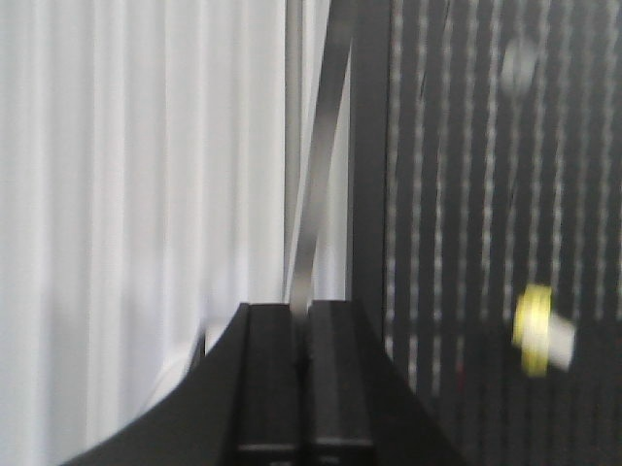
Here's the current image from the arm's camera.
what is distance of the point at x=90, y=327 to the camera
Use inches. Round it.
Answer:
About 39 inches.
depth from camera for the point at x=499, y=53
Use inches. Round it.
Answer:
It's 12 inches away.
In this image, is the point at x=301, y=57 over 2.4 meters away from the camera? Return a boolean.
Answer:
False
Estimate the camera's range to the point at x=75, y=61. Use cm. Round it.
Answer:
It's roughly 95 centimeters from the lens.
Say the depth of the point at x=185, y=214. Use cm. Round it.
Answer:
Maybe 97 centimeters.
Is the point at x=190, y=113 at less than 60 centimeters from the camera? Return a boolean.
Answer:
False
